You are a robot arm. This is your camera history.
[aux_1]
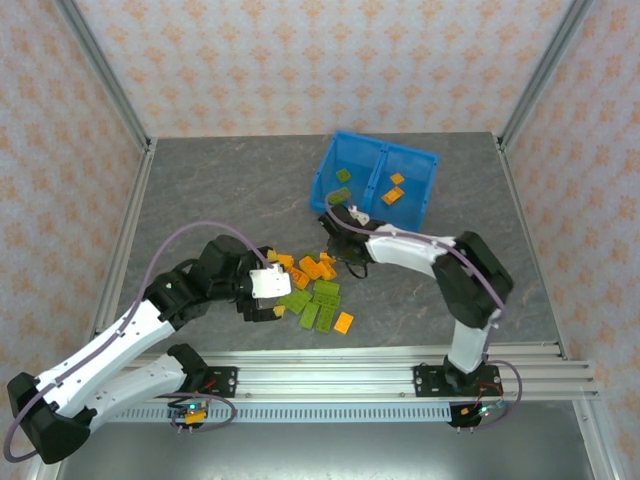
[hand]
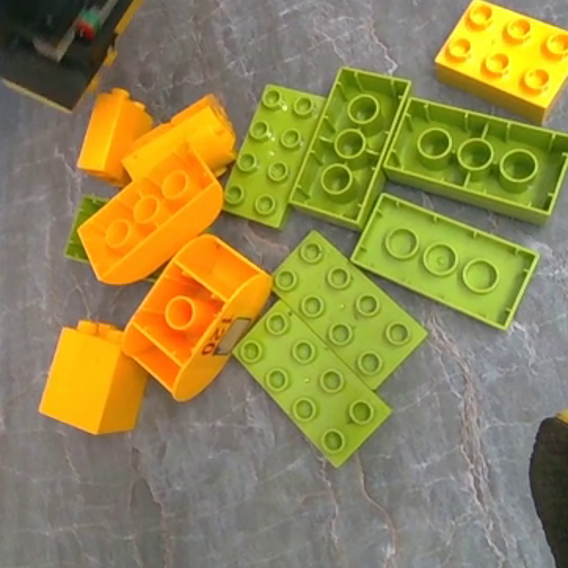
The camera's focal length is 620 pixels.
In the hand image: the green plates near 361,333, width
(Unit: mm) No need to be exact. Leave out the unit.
31
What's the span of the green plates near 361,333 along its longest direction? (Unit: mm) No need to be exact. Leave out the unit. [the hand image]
62
